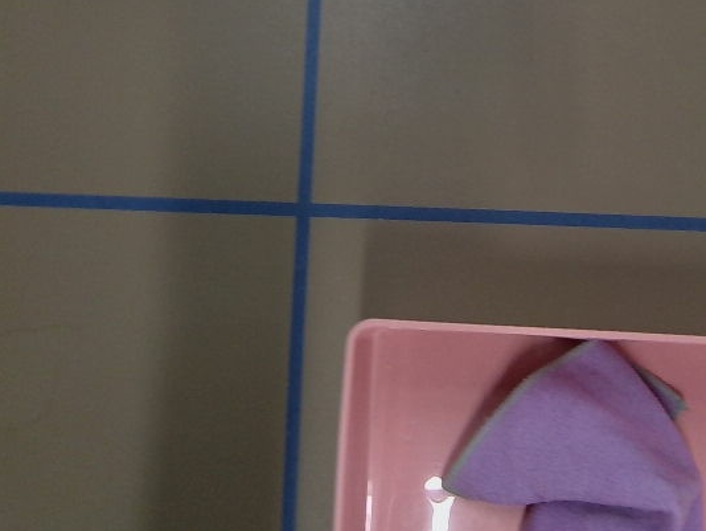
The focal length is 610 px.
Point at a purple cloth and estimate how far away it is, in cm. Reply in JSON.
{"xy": [583, 445], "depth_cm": 38.3}
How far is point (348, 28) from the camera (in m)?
0.468
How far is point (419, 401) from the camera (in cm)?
43.6
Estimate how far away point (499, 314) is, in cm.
44.8
